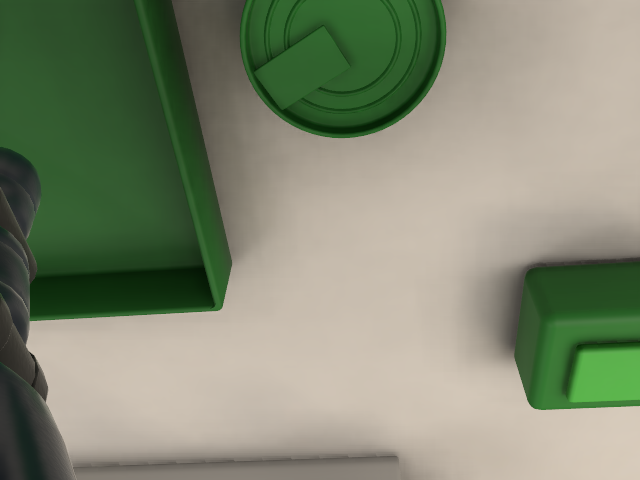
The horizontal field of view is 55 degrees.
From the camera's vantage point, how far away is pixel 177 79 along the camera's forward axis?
189mm

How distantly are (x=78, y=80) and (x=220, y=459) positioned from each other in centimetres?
21.8

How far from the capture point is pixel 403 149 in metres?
0.22

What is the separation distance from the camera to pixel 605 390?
0.772 feet

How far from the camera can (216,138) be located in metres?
0.22

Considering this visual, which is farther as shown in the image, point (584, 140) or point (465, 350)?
point (465, 350)

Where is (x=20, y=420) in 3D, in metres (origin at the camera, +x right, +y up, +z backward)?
(-0.034, -0.021, -0.070)

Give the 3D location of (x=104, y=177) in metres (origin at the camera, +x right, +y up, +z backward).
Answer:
(-0.079, 0.023, -0.225)

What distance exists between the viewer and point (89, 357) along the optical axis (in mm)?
287

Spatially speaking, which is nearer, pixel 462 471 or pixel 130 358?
pixel 130 358

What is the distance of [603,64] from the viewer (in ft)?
0.65

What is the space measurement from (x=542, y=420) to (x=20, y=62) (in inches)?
10.97

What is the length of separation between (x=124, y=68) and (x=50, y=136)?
40 mm

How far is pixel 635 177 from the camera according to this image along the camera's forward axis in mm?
223

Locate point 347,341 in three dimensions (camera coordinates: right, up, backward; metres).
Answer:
(0.012, -0.046, -0.277)

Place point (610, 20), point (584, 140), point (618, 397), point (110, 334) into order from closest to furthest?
point (610, 20), point (584, 140), point (618, 397), point (110, 334)

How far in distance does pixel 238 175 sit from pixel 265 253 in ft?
0.12

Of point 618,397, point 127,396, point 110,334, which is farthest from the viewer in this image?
point 127,396

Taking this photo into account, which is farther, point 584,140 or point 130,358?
point 130,358

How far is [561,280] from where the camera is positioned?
0.776ft

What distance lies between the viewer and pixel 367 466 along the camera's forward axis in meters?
0.32

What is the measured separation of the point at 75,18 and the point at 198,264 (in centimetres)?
10.1

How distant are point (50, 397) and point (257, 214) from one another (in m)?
0.16
